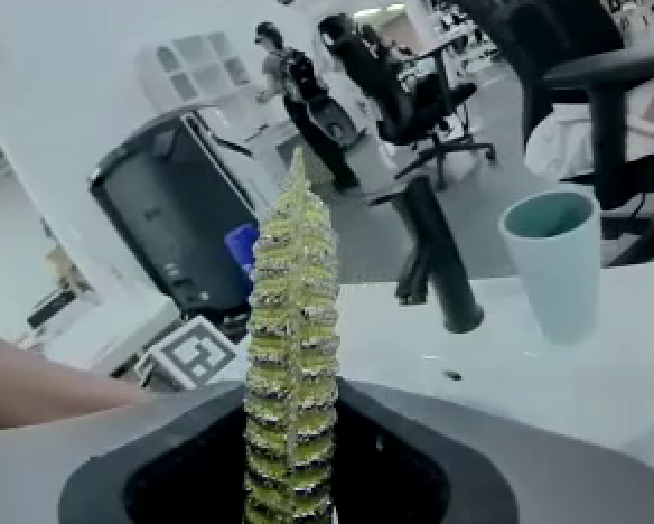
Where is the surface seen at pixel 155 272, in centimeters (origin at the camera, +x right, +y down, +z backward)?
(-88.5, 6.8, -163.3)

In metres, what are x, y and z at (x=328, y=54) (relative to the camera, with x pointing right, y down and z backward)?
(0.024, -1.157, -1.687)

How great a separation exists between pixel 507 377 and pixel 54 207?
202.0 cm

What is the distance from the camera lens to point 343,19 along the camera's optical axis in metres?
1.537

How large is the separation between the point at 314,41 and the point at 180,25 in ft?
6.179

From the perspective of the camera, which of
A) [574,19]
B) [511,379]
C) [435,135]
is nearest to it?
[511,379]

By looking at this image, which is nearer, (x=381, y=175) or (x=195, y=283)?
(x=195, y=283)

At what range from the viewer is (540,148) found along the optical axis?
0.584m

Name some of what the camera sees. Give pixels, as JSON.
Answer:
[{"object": "yellow-green scrubber", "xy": [287, 294]}]

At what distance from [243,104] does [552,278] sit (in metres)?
3.233

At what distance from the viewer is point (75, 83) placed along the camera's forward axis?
1.850 meters

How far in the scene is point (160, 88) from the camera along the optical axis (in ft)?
7.829

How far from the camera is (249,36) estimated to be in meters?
3.145

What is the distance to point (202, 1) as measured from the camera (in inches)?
109.79

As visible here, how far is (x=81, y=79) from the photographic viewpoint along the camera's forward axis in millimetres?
1889

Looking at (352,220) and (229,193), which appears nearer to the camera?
(229,193)

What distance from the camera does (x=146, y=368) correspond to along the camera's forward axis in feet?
0.949

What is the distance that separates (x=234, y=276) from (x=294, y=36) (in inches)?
142.92
